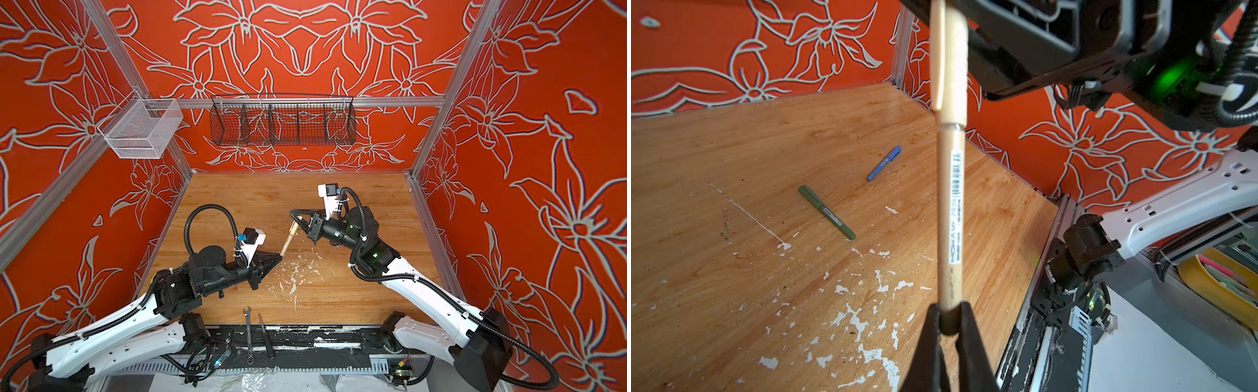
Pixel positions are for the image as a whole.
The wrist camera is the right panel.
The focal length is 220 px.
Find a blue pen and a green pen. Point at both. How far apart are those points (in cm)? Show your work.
Blue pen: at (885, 162), depth ≈ 51.4 cm
Green pen: at (827, 211), depth ≈ 38.2 cm
Difference across the image ≈ 11.3 cm
Depth difference = 51.4 - 38.2 = 13.2 cm
Total distance = √(difference across the image² + depth difference²) = √(11.3² + 13.2²) = 17.4 cm
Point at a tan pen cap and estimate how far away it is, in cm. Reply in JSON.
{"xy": [950, 68], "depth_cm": 8.5}
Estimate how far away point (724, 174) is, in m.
0.376
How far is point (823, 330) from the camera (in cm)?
28.4
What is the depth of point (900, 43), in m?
0.787
